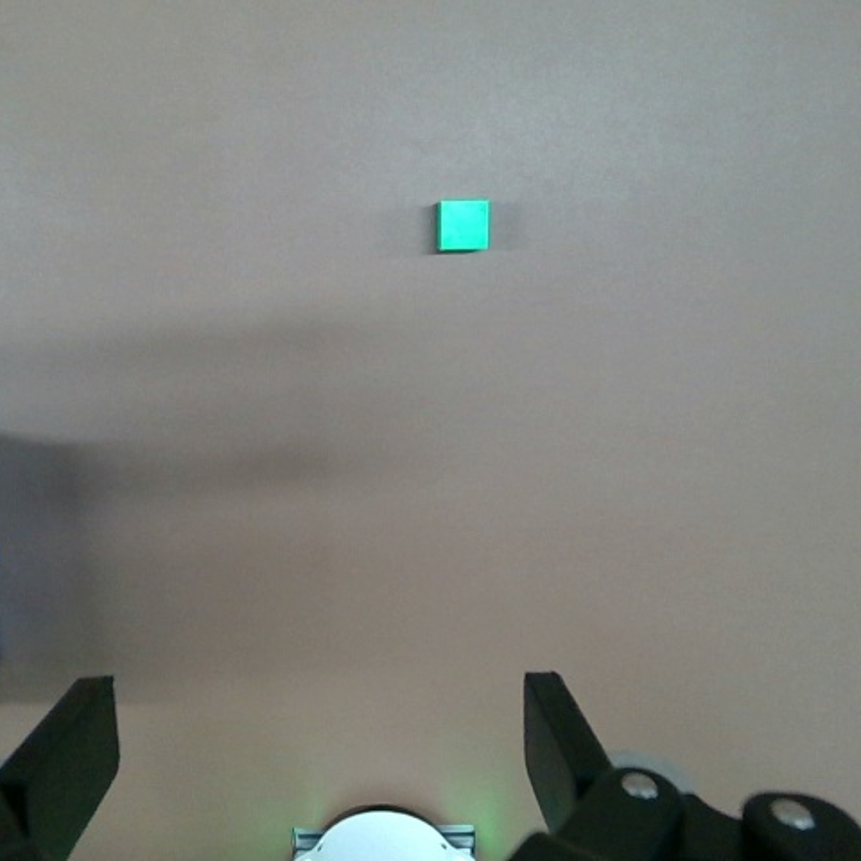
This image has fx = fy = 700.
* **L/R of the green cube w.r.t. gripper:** right
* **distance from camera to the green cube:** 50.5cm
